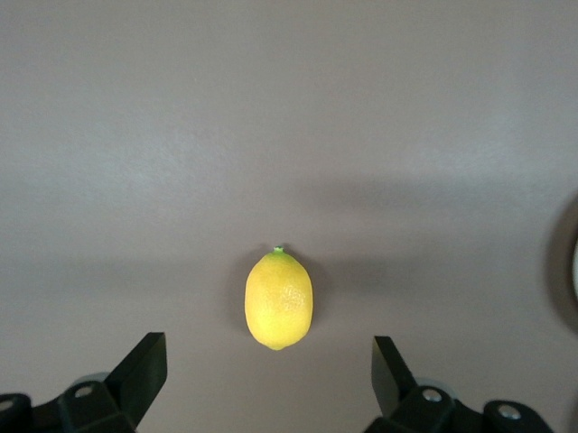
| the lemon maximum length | 93mm |
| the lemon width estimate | 59mm |
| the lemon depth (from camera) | 295mm |
